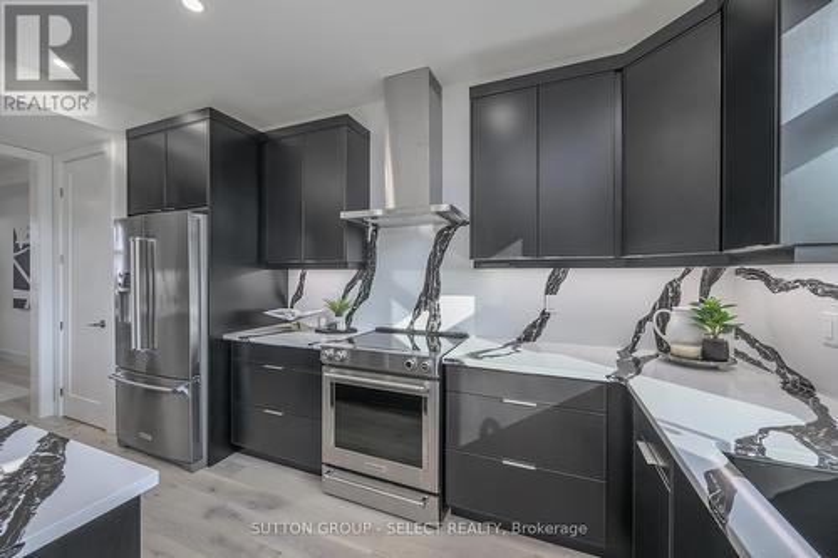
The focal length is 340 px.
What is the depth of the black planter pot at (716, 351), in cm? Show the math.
Edges: (701, 350), (730, 350)
Physical size ≈ 14.0 cm
Size in pixels = 730 − 701 = 29 px
Depth = focal length × physical size ÷ size in pixels = 340 × 14.0 ÷ 29 = 164.1 cm
